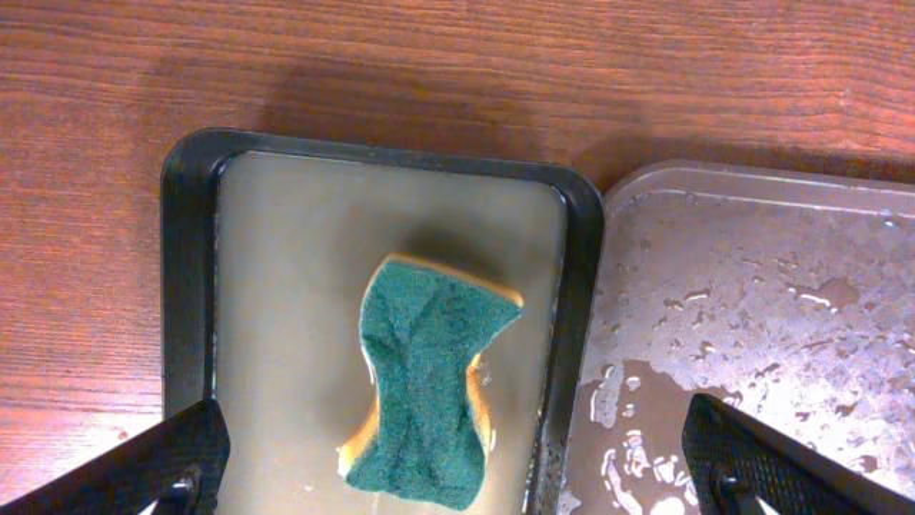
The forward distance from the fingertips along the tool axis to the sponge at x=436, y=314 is 0.11 metres.
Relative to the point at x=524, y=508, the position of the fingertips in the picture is higher.
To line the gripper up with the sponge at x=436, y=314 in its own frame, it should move 0.01 metres left and 0.04 metres down.
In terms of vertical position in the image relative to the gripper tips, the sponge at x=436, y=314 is further up.
